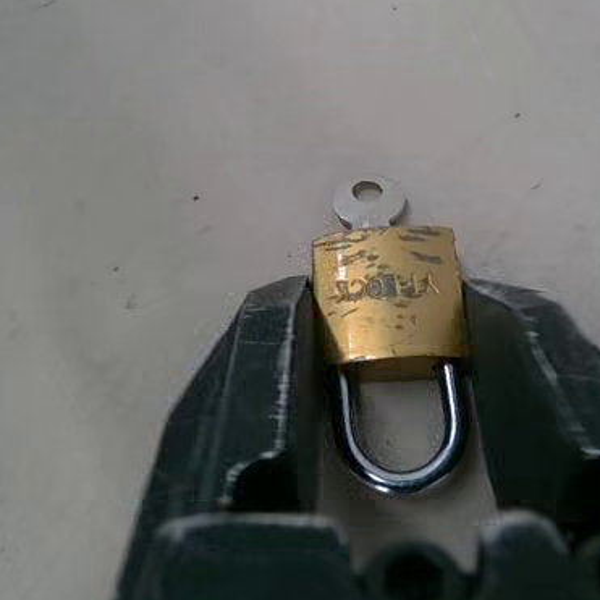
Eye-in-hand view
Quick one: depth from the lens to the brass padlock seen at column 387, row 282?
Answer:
approx. 3.9 inches
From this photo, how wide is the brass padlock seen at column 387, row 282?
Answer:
approx. 0.9 inches
